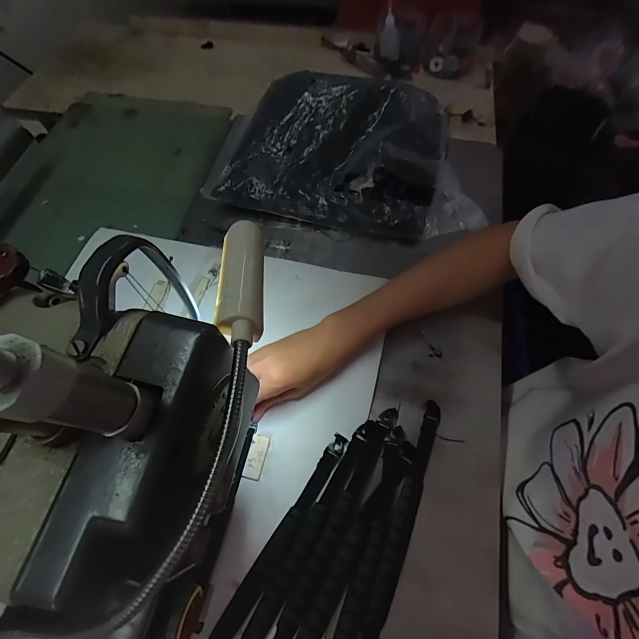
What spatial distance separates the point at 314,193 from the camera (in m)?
0.432

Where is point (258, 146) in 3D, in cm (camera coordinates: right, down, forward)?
(-7.6, -21.9, 43.5)

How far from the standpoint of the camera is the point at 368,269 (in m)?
0.413

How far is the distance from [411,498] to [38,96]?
0.814m

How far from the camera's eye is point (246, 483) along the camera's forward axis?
32.7 centimetres

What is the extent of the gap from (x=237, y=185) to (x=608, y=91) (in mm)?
918

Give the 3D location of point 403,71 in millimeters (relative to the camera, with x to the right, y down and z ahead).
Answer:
(142, -419, 582)

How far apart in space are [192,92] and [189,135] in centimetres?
12.9

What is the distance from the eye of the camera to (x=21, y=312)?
14.6 centimetres

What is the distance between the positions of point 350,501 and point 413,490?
0.059m

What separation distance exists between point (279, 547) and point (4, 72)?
1225 mm

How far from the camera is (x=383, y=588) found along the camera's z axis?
287 mm

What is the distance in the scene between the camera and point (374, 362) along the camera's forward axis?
36.2 centimetres

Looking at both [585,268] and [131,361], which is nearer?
[131,361]

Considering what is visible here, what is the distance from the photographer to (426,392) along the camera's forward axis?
35.7cm

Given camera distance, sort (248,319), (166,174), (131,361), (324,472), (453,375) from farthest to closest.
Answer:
(166,174) > (453,375) > (324,472) > (248,319) > (131,361)

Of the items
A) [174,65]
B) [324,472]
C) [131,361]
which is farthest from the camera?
[174,65]

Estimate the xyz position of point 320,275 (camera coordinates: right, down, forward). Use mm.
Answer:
(1, -52, 414)

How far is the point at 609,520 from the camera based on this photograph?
23.1cm

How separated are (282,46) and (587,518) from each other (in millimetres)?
770

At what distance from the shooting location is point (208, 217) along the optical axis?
0.455 meters

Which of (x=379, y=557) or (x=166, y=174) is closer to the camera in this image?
(x=379, y=557)
